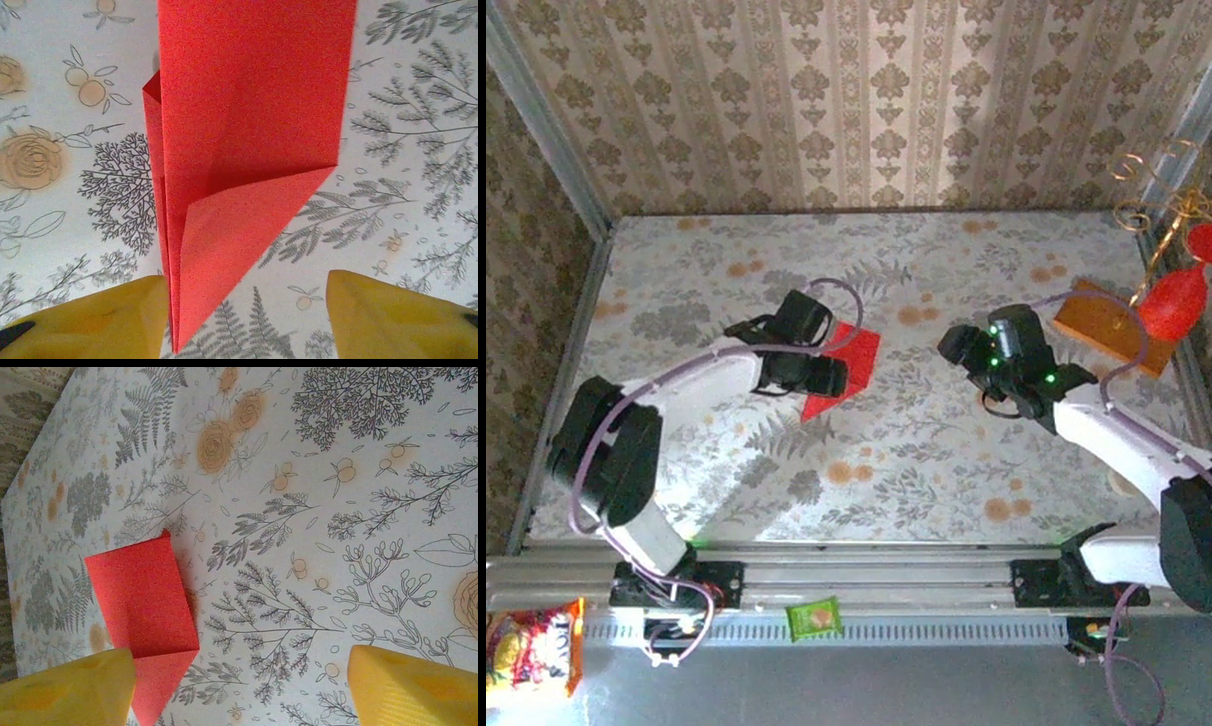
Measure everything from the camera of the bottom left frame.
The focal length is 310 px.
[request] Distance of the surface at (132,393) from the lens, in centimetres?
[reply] Roughly 34.7 centimetres from the viewpoint.
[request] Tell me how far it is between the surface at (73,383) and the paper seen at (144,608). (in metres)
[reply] ~0.380 metres
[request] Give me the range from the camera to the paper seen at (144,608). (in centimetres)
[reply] About 27.5 centimetres.
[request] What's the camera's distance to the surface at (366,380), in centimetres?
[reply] 18.3 centimetres.
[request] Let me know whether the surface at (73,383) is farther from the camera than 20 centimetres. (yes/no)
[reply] yes
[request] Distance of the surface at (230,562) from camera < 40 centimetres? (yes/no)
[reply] yes
